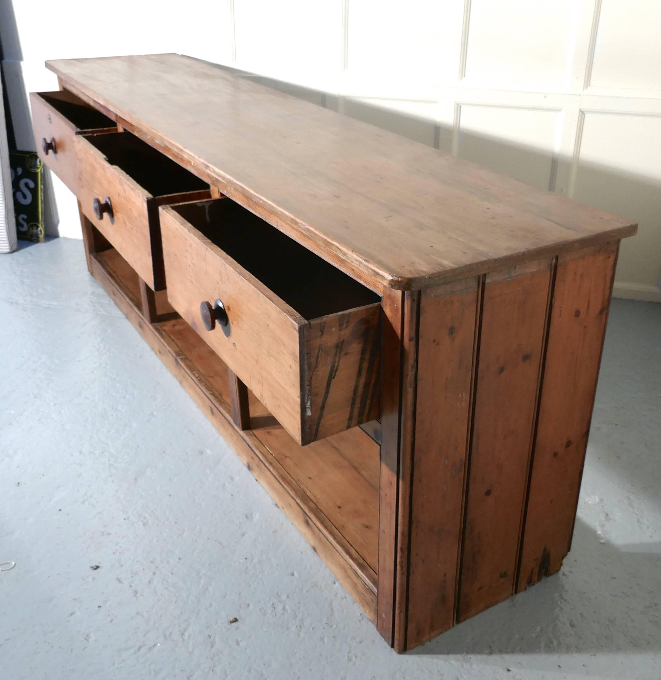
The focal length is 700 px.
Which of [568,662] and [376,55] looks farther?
[376,55]

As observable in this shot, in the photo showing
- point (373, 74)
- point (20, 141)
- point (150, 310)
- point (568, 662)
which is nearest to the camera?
point (568, 662)

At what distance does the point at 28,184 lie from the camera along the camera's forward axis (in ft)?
10.2

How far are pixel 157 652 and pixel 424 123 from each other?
1982 millimetres

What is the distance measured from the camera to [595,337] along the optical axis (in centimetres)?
119

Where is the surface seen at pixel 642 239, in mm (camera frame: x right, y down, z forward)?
(1100, -355, 2486)

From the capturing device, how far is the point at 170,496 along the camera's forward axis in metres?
1.62

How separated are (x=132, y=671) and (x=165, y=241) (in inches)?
31.2

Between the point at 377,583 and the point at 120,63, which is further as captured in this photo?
the point at 120,63

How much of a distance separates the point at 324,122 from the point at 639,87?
3.77 ft

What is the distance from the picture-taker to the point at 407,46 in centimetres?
245

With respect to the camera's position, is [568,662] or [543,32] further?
[543,32]

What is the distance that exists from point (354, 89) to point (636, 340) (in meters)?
1.32

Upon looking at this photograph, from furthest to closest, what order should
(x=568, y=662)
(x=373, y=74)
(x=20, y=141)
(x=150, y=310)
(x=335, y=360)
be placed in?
(x=20, y=141) > (x=373, y=74) > (x=150, y=310) > (x=568, y=662) > (x=335, y=360)

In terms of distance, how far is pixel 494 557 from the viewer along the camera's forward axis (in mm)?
1277

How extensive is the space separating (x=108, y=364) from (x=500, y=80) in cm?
160

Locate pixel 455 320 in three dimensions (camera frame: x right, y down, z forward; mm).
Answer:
(178, -28, 1001)

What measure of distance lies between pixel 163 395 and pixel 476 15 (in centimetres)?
159

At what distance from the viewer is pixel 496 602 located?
1.33 meters

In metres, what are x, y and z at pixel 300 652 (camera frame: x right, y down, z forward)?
(-0.05, 0.55, 1.23)

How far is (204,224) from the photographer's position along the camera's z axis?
1530 mm

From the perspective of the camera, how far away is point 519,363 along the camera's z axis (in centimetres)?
111

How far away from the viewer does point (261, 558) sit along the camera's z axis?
56.8 inches
